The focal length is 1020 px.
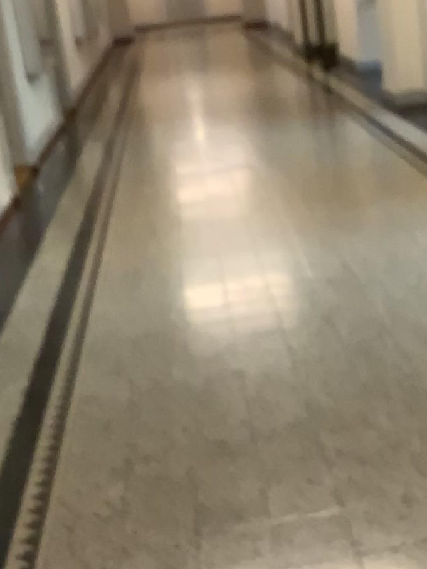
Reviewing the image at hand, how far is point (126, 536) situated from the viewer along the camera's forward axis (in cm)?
286

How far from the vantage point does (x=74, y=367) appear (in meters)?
4.07

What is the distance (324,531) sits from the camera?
8.96 ft

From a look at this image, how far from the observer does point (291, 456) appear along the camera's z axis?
3144mm

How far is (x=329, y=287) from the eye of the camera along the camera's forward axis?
4.53 meters

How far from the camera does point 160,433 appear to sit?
3.42 metres
